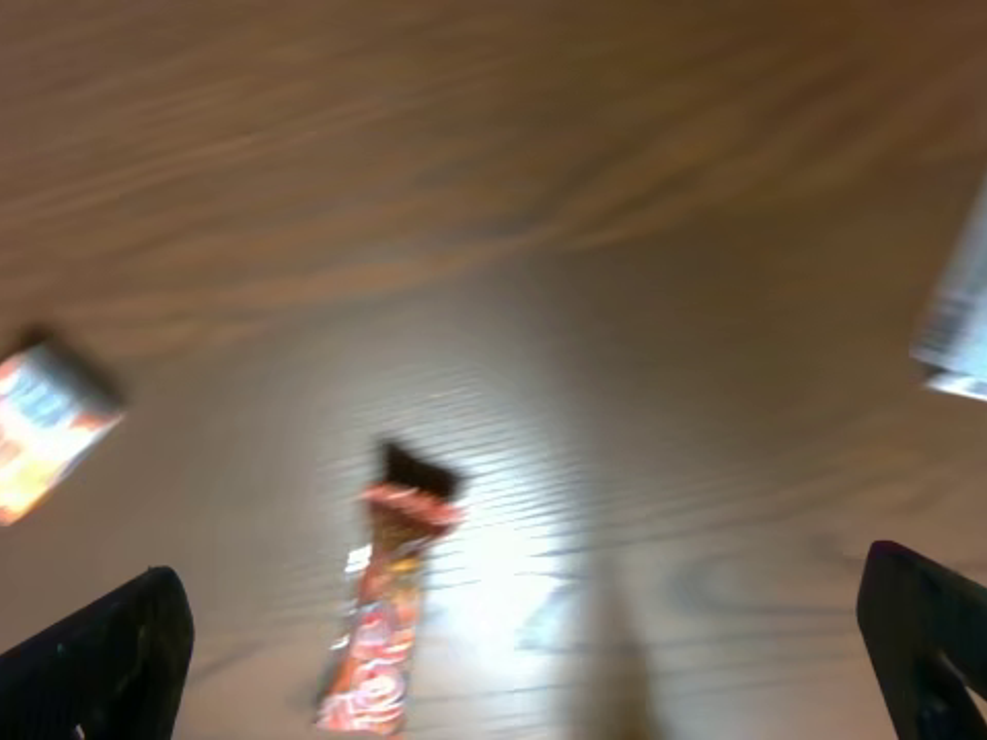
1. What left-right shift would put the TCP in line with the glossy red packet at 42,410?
0.223 metres left, roughly.
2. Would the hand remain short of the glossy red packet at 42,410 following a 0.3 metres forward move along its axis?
no
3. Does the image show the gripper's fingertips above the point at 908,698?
Yes.
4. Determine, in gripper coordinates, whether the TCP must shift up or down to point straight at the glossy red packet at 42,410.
It's down.
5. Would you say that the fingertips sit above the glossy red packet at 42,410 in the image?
No.
